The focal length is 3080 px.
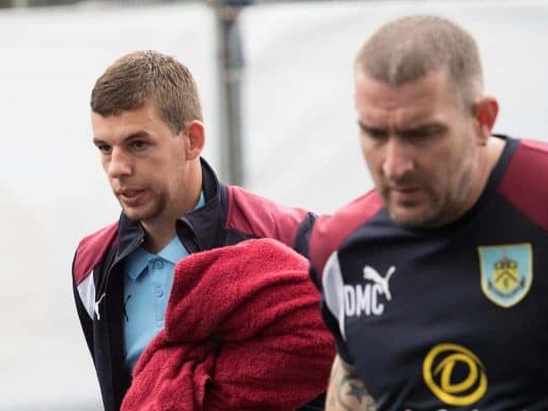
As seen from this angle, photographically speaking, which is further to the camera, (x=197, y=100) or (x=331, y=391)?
(x=197, y=100)

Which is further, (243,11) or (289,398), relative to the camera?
(243,11)

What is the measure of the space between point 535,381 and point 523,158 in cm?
45

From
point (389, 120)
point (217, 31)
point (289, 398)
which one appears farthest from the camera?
point (217, 31)

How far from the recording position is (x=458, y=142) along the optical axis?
5564mm

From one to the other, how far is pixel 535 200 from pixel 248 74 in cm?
606

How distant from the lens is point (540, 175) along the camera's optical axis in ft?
19.0

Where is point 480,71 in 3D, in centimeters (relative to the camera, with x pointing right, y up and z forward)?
(38, 25, 572)

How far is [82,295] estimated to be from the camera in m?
8.07

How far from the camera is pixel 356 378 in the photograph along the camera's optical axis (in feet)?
20.9

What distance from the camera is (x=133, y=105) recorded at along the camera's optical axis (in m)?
7.48

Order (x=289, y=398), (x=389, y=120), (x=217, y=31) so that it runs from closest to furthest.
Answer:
(x=389, y=120), (x=289, y=398), (x=217, y=31)

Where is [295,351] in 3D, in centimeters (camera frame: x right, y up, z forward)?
(5, -34, 714)

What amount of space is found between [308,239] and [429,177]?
200 cm

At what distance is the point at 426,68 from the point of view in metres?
5.54

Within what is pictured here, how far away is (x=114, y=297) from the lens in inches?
303

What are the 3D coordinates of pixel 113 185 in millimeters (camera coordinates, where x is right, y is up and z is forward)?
(-389, 50, 7448)

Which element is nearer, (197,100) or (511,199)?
(511,199)

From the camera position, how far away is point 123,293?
25.4 ft

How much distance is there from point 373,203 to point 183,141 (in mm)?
1443

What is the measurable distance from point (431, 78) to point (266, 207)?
2.24 meters

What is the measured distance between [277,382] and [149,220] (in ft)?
2.19

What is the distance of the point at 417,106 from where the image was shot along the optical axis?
217 inches
